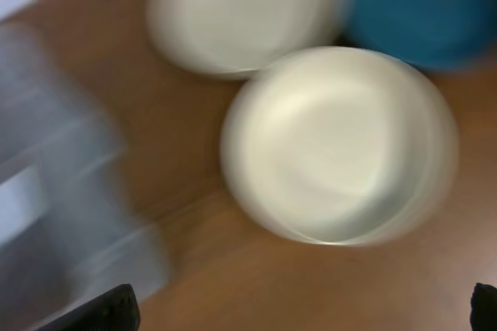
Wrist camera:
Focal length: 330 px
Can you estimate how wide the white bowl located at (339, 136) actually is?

~0.256 meters.

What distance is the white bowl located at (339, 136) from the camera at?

~0.369 meters.

